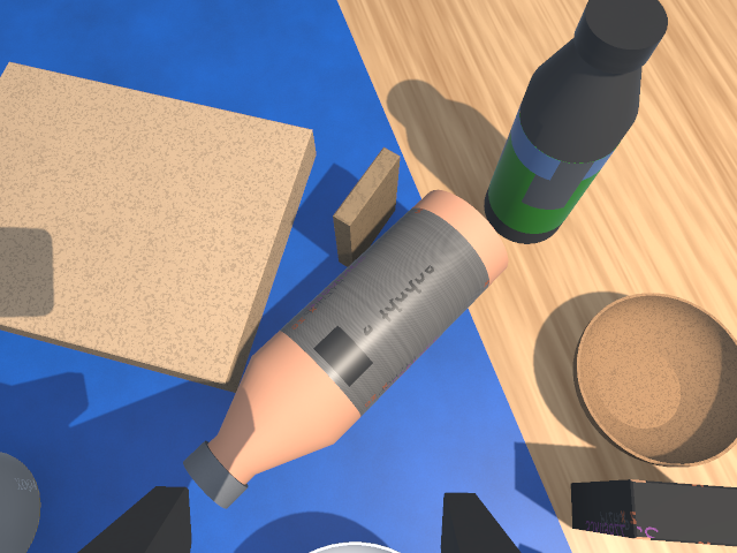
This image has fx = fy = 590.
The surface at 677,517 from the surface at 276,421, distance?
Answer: 16.7 cm
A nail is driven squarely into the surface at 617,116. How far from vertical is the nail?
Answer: 70°
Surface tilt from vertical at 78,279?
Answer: 90°
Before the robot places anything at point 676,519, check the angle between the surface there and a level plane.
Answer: 0°
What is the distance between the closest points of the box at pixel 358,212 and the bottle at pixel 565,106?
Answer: 5.4 cm
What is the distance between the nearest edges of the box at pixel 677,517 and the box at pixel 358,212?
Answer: 16.2 cm
